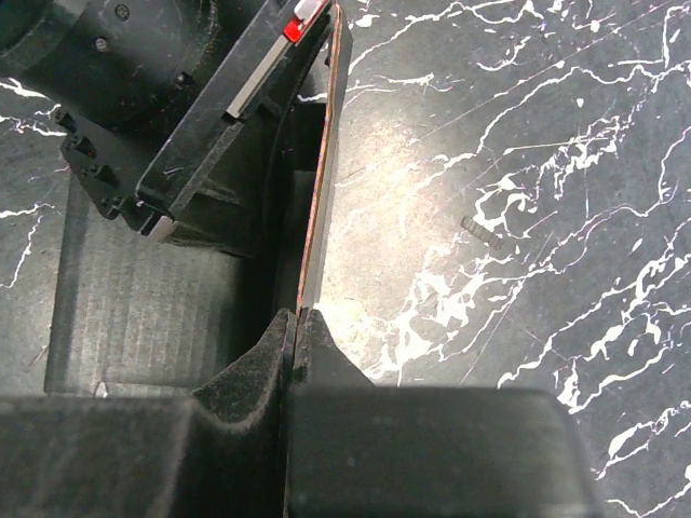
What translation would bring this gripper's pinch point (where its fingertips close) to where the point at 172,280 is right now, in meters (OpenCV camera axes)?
(-0.063, -0.010, 0.060)

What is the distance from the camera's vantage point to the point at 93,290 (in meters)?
0.21

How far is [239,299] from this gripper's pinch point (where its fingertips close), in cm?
6.4

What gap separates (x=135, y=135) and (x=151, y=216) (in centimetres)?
2.7

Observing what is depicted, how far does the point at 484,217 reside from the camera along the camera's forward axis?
0.930 feet

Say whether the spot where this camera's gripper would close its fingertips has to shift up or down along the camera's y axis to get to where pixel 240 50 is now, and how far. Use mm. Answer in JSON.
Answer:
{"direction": "up", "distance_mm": 78}

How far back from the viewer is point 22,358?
0.21 meters

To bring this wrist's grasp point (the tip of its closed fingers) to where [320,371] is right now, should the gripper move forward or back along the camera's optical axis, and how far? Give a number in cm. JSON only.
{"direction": "back", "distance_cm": 5.8}

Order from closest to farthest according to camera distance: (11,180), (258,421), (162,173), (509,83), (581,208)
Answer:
(258,421), (162,173), (11,180), (509,83), (581,208)

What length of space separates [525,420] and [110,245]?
0.21 m

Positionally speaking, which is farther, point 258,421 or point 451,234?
point 451,234

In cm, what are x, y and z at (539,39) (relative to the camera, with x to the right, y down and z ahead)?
(11.7, -13.3, 28.9)

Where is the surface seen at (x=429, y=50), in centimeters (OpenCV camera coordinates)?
(4.7, -11.8, 26.8)

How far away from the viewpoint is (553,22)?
29.2 cm

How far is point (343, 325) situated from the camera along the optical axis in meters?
0.26

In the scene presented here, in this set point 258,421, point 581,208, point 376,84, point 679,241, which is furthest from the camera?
point 679,241

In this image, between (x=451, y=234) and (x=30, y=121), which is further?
(x=451, y=234)

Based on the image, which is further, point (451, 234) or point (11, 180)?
point (451, 234)

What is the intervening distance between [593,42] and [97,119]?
0.30 metres

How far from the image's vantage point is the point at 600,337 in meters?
0.31

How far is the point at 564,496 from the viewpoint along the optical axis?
1.19 inches

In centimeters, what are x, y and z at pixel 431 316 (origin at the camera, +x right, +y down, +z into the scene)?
(5.0, 3.4, 27.6)

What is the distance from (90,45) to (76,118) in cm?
5.5

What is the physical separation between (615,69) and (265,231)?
0.26m

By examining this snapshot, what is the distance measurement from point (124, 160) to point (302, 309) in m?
0.07

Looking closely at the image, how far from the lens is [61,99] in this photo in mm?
127

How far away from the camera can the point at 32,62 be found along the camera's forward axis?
11.0cm
